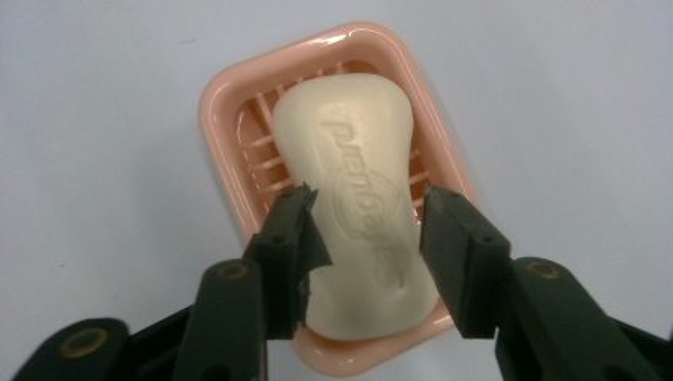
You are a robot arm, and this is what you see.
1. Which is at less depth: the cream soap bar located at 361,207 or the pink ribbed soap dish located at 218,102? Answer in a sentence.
Comparing the cream soap bar located at 361,207 with the pink ribbed soap dish located at 218,102, the nearer to the camera is the cream soap bar.
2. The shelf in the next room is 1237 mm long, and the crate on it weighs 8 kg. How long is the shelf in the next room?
1237 mm
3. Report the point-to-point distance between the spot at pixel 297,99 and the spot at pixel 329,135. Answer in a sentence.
The distance from the spot at pixel 297,99 to the spot at pixel 329,135 is 1.8 centimeters.
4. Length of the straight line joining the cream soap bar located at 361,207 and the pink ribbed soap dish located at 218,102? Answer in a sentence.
A straight line from the cream soap bar located at 361,207 to the pink ribbed soap dish located at 218,102 would be 6.6 centimeters long.
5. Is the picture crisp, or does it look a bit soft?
It looks a bit soft and grainy.
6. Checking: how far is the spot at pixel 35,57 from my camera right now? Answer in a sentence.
The distance between the lens and the spot at pixel 35,57 is 14.8 centimeters.
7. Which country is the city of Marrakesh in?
Morocco
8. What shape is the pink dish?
It is a rectangle with rounded corners.
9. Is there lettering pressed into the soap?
Yes, there are letters pressed into its surface.
